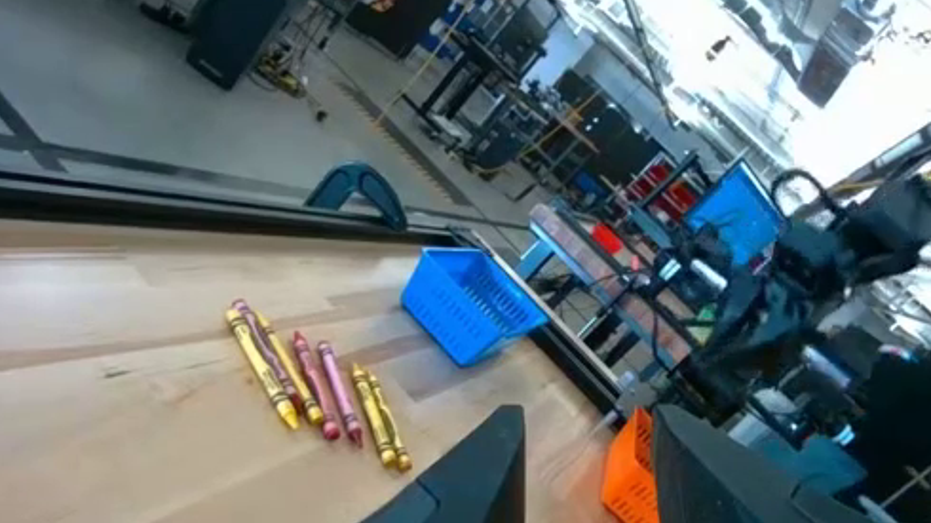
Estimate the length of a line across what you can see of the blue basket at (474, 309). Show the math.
Real span ≈ 10.9 cm
Edges: (422, 258), (508, 344)
Span in pixels = √((508 - 422)² + (344 - 258)²) = 122 px
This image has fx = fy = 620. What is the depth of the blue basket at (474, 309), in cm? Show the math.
Distance from the camera = focal length × real span / span in pixels = 620 × 10.9 / 122 = 55.4 cm
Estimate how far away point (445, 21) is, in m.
4.556
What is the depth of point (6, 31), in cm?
204.0
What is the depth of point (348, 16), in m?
4.752
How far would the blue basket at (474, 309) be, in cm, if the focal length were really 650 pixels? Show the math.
Distance from the camera = focal length × real span / span in pixels = 650 × 10.9 / 122 = 58.1 cm
